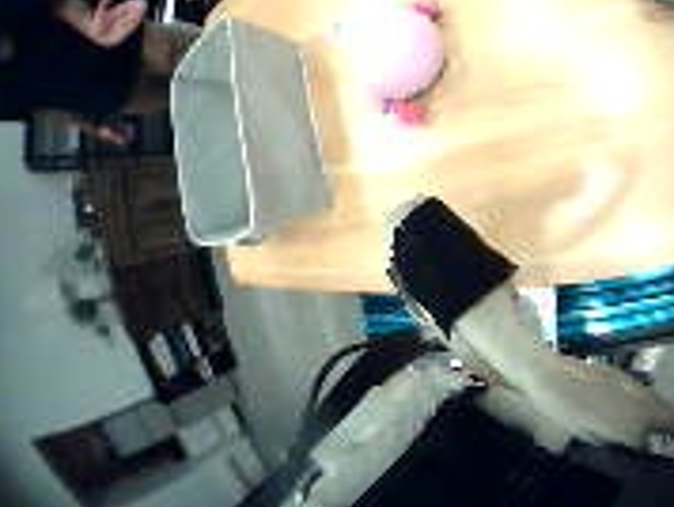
Q1. The empty grey rectangular container at (244, 141) or the wooden worktop at (573, 126), farther from camera? Return JSON.
A1. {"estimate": "empty grey rectangular container"}

Q2. What depth does the camera see the spot at pixel (202, 297) at, in centimeters? Return JSON.
A2. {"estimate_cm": 246.7}

Q3. Which is nearest the camera out of the spot at pixel (130, 157) and the spot at pixel (229, 331)? Return JSON.
A3. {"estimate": "spot at pixel (130, 157)"}

Q4. Report the depth value at the spot at pixel (399, 111). (in centimeters) Return JSON.
A4. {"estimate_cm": 31.8}

Q5. Is the spot at pixel (301, 81) farther from the camera than the spot at pixel (255, 47), or is it the other way around? Return JSON.
A5. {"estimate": "spot at pixel (301, 81)"}

